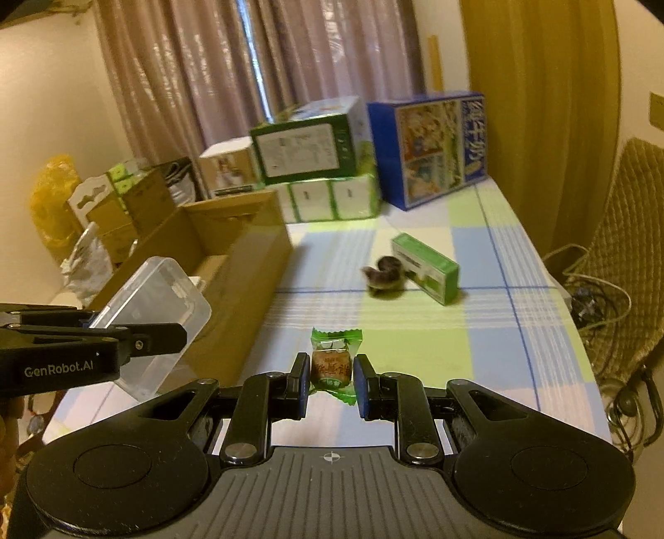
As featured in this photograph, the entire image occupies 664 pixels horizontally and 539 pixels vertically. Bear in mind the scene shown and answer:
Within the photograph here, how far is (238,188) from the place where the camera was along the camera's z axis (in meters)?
0.68

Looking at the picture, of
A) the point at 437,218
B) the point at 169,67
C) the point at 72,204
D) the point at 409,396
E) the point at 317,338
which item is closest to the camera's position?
the point at 409,396

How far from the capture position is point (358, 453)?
0.06 metres

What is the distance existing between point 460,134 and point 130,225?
50.55 inches

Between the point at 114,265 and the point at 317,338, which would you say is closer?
the point at 317,338

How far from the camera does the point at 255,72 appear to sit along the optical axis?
4.230ft

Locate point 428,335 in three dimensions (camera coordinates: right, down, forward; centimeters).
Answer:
(12.6, 6.3, 38.8)

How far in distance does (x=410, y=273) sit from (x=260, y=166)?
38.1 cm

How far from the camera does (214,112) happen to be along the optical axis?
1470mm

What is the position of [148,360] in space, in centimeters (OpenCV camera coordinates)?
(-11.1, 4.5, 16.2)

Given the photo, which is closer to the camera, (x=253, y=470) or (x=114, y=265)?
(x=253, y=470)

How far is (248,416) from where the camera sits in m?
0.07

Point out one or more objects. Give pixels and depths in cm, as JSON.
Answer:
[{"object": "dark hair scrunchie", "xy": [386, 274], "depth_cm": 43.9}, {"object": "green carton", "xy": [428, 268], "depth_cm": 41.3}, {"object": "checked tablecloth", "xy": [415, 348], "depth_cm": 37.6}, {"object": "green-wrapped candy", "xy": [332, 365], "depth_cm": 14.2}]

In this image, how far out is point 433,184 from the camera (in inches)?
24.77

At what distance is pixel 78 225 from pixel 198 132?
2.808 feet

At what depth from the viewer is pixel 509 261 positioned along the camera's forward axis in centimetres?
46.0

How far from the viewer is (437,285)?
411 millimetres

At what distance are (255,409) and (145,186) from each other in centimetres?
153.0
